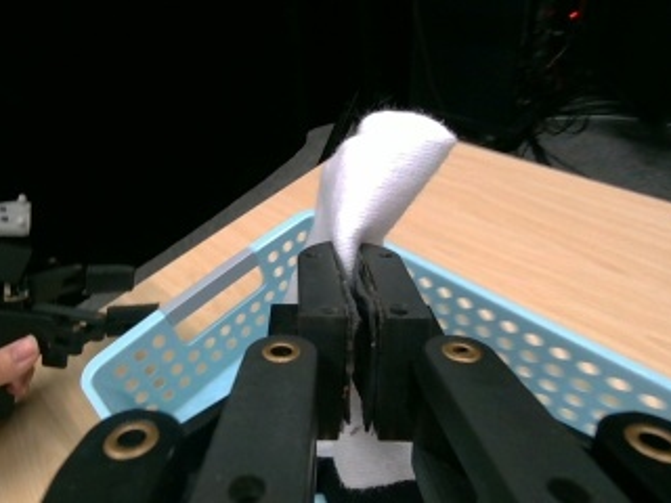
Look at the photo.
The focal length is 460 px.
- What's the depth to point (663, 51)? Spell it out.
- one hundred forty-four centimetres
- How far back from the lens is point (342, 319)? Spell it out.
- eight centimetres
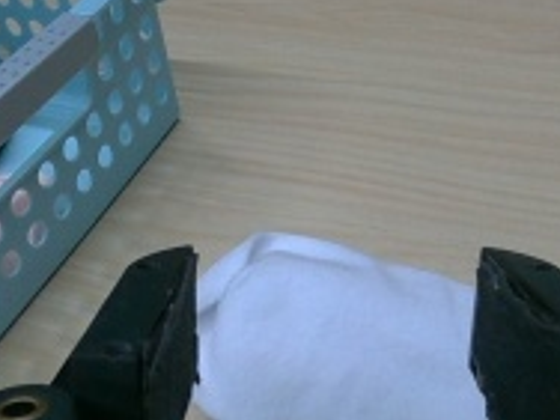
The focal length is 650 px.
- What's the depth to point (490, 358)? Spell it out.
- nine centimetres
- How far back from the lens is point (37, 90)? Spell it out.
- twenty centimetres
